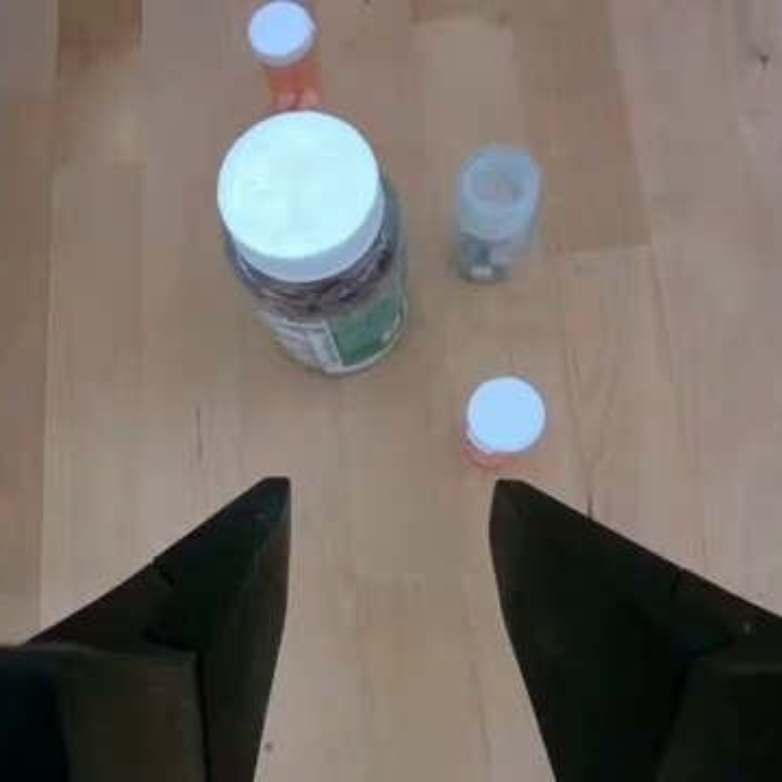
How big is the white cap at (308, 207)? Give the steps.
Actual span ≈ 5.2 cm
Endpoints: (264, 120), (339, 269)
Apparent span = sqrt((339 - 264)^2 + (269 - 120)^2) = 167 px
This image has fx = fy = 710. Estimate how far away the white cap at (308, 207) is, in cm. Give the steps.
Distance from the camera = focal length * actual span / apparent span = 710 * 5.2 / 167 = 22.1 cm
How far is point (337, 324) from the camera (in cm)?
24.4
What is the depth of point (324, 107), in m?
0.344
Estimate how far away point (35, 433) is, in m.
0.325
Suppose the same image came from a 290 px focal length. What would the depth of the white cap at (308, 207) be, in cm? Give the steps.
Distance from the camera = focal length * actual span / apparent span = 290 * 5.2 / 167 = 9.0 cm
